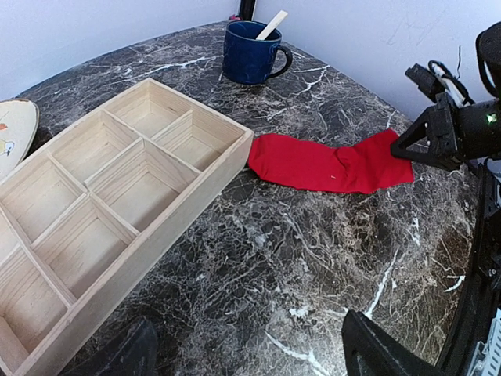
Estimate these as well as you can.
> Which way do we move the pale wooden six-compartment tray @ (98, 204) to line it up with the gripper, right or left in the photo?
Right
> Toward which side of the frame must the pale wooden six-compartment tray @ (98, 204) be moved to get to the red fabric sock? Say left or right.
Right
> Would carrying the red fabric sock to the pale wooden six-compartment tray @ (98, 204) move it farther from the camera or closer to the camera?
Closer
